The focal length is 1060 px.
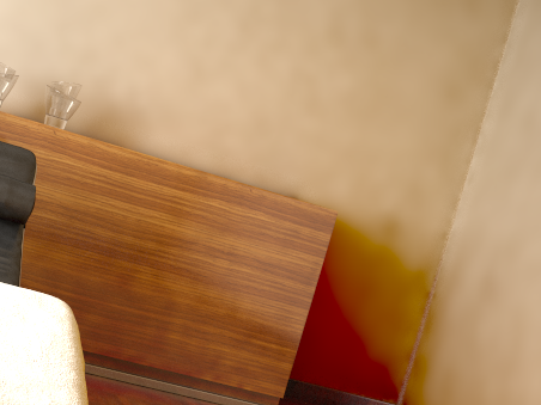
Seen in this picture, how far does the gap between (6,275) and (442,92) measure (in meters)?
2.62

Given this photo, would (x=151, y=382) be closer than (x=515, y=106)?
Yes

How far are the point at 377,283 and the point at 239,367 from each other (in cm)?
96

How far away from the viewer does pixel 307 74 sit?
4.80 meters

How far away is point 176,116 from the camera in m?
4.61

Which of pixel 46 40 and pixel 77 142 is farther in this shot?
pixel 46 40

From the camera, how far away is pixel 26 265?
158 inches

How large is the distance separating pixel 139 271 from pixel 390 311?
4.68 ft

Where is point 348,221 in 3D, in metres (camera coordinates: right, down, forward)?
(0.36, 0.09, 4.95)

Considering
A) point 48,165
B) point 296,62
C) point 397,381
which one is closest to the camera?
point 48,165

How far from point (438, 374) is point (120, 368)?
1.53m

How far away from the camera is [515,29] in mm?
5096

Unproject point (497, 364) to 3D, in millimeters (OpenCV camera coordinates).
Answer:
(937, 674, 4540)

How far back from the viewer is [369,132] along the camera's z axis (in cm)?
494

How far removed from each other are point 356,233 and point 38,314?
111 inches

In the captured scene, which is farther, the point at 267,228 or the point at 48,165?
the point at 267,228

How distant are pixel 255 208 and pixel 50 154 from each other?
0.87 m

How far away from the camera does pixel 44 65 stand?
4387 mm

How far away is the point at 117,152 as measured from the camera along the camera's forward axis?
409 cm

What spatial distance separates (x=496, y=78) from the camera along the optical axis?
5134 mm

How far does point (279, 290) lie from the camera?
439cm

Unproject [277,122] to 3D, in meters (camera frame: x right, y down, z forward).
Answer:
(0.03, -0.36, 4.78)

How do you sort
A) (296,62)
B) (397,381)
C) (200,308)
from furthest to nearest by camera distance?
(397,381), (296,62), (200,308)
